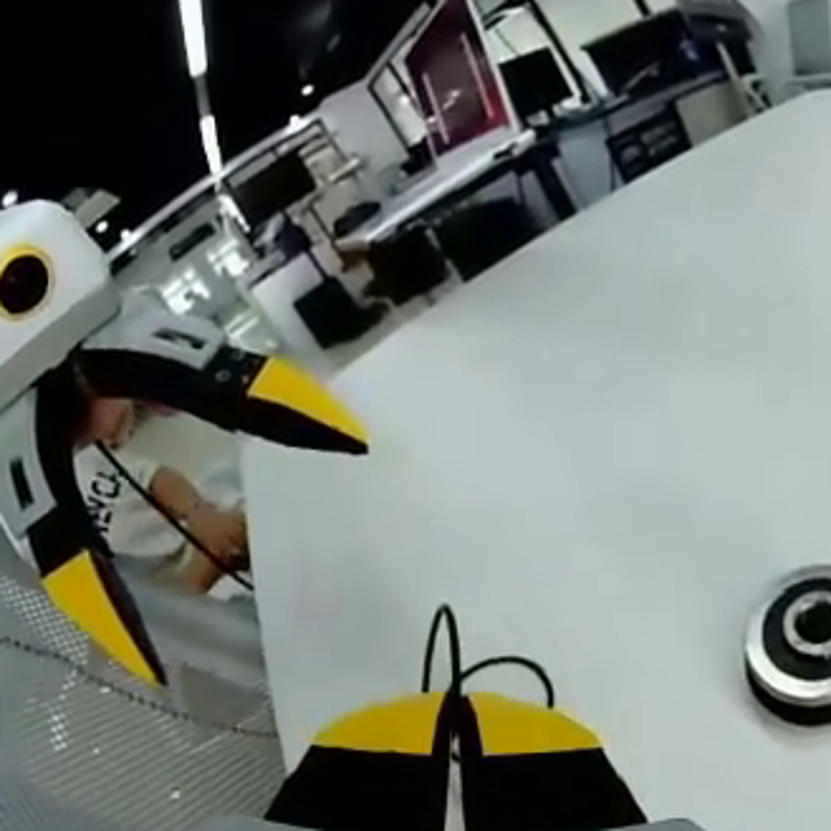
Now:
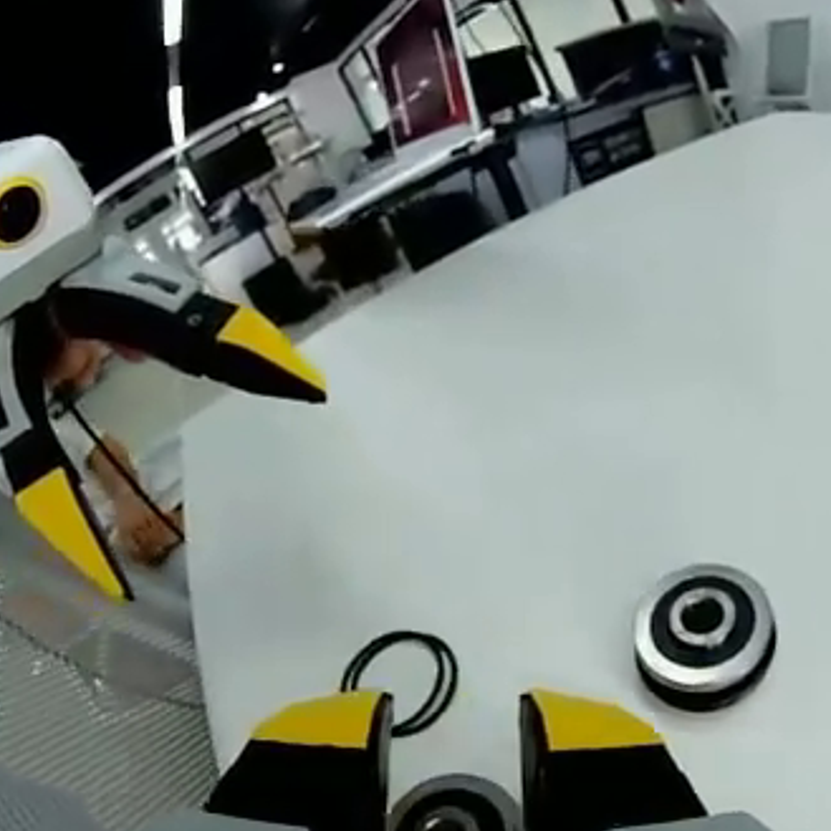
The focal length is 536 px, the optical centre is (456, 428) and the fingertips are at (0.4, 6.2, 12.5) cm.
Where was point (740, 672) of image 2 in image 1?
out of view
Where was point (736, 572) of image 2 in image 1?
out of view
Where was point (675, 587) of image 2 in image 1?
[785, 592]
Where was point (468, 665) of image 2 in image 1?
[562, 686]
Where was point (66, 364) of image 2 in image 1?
[98, 423]
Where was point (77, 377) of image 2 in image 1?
[110, 435]
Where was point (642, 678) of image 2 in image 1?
[755, 693]
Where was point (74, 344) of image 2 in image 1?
[103, 403]
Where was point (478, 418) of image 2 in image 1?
[548, 430]
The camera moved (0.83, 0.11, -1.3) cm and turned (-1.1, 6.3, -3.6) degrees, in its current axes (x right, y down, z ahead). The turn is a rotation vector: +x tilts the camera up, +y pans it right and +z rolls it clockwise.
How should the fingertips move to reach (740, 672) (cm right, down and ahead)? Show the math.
Same point in image 1: out of view, so can't triangulate
Depth ≈ 11.6 cm
Right of the camera ≈ 7.5 cm
Down from the camera ≈ 6.4 cm
From the fingertips = (right, down, depth) - fingertips = (7.5, 6.4, 11.6) - (0.4, 6.2, 12.5) = (7.1, 0.2, -0.9) cm
Between the fingers? no
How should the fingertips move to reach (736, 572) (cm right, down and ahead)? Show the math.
Same point in image 1: out of view, so can't triangulate
Depth ≈ 13.8 cm
Right of the camera ≈ 8.2 cm
Down from the camera ≈ 4.2 cm
From the fingertips = (right, down, depth) - fingertips = (8.2, 4.2, 13.8) - (0.4, 6.2, 12.5) = (7.8, -2.0, 1.3) cm
Between the fingers? no
